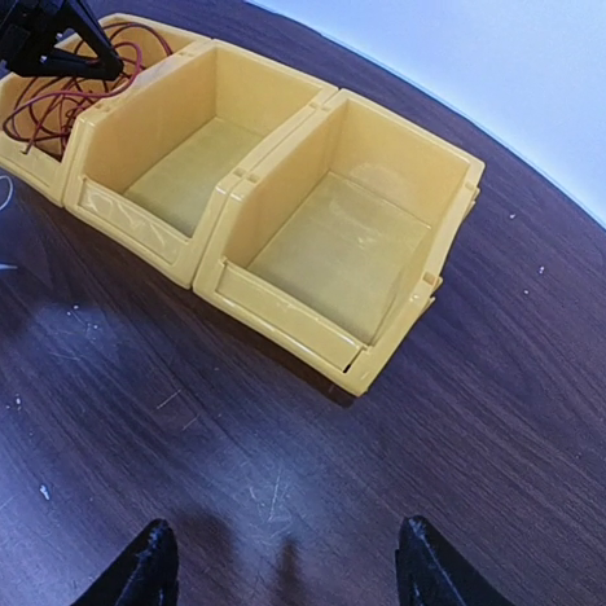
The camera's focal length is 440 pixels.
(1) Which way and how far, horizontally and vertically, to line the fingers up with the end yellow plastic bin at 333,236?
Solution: right by 1.5 in, then up by 0.2 in
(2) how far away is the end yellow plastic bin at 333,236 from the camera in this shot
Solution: approx. 12.8 in
